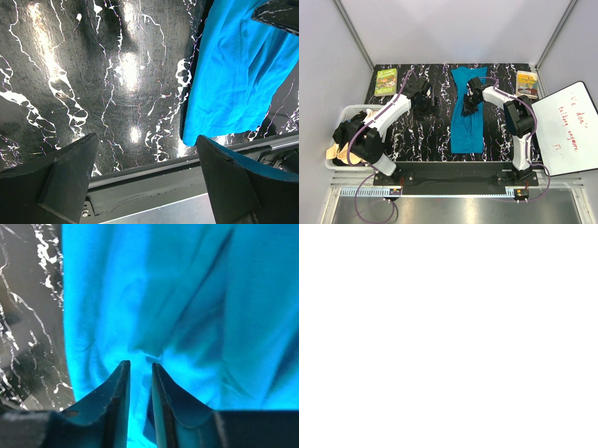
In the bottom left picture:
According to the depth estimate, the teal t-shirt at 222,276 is one hundred eleven millimetres from the camera.
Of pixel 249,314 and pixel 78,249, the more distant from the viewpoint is pixel 78,249.
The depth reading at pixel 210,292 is one hundred eighteen millimetres.
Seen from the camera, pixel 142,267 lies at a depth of one hundred twenty-five millimetres.
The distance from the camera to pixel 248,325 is one hundred nine millimetres.
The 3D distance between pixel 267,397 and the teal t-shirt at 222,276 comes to sixty-six millimetres.
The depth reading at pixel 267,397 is one hundred twenty-eight millimetres.
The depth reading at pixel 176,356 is one hundred forty-five millimetres.
